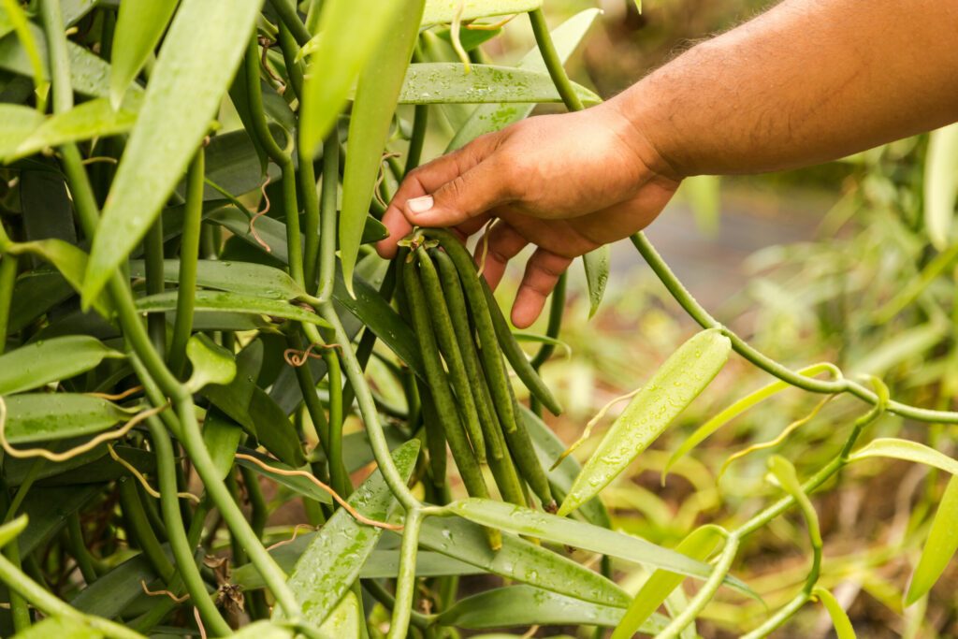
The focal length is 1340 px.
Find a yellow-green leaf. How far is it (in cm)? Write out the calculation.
Pixel: (650, 413)
Edges: (560, 513), (721, 334)
Span in the image = √((721 - 560)² + (513 - 334)²) = 241 px
True span ≈ 14.9 cm
Depth = focal length · true span / span in the image = 1340 · 14.9 / 241 = 82.8 cm
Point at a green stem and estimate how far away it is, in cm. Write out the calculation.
Pixel: (189, 264)
Edges: (177, 376), (200, 147)
Span in the image = √((200 - 177)² + (376 - 147)²) = 230 px
True span ≈ 11.9 cm
Depth = focal length · true span / span in the image = 1340 · 11.9 / 230 = 69.3 cm
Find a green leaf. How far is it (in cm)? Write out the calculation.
Pixel: (576, 534)
Edges: (450, 504), (711, 571)
Span in the image = √((711 - 450)² + (571 - 504)²) = 269 px
True span ≈ 14.9 cm
Depth = focal length · true span / span in the image = 1340 · 14.9 / 269 = 74.2 cm
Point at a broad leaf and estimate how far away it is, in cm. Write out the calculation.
Pixel: (480, 85)
Edges: (403, 83), (601, 98)
Span in the image = √((601 - 403)² + (98 - 83)²) = 199 px
True span ≈ 12.9 cm
Depth = focal length · true span / span in the image = 1340 · 12.9 / 199 = 86.9 cm
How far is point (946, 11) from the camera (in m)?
0.904
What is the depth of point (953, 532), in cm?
84.3
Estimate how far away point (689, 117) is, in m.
0.929
